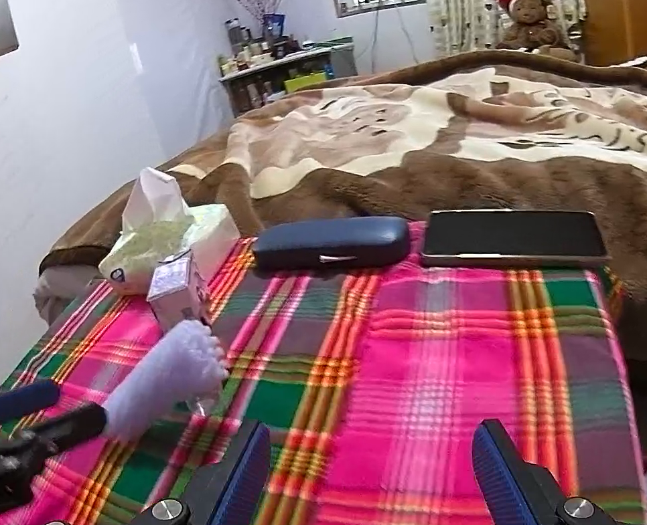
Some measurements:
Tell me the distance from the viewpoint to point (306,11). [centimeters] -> It's about 229.5cm away.
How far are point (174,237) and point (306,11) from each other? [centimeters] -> Somewhere around 248.9cm.
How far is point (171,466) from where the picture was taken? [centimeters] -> About 21.7cm.
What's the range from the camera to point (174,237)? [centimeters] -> About 38.5cm from the camera.
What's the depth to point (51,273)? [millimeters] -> Approximately 700mm.
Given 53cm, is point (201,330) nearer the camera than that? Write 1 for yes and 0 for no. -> 1
